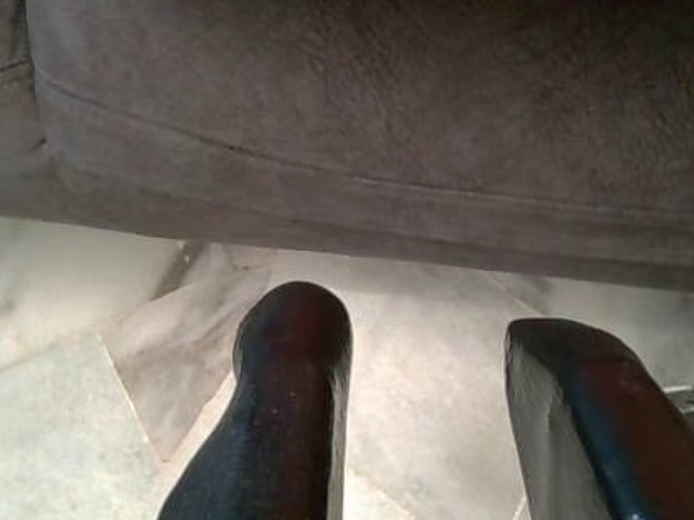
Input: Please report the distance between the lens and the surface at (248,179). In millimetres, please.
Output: 282 millimetres
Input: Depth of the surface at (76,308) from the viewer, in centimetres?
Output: 71.9 centimetres
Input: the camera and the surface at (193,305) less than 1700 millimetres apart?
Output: yes
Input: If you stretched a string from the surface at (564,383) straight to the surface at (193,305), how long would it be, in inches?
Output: 25.3 inches
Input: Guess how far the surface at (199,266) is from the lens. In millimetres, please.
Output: 691 millimetres
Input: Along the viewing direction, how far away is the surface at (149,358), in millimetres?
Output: 694 millimetres
